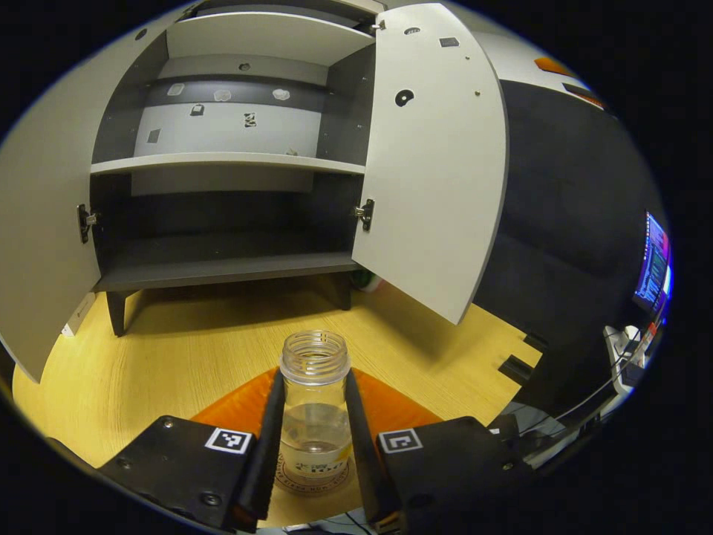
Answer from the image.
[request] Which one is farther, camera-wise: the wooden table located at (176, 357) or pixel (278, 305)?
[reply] Pixel (278, 305)
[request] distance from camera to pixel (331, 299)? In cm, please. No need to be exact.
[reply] Around 52cm
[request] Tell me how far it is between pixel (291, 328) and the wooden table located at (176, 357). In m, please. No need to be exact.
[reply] Around 0.21m
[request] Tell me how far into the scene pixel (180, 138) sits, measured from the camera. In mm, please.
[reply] Around 364mm
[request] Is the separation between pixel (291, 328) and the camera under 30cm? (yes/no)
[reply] No
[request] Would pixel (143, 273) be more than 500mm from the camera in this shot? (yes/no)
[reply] No
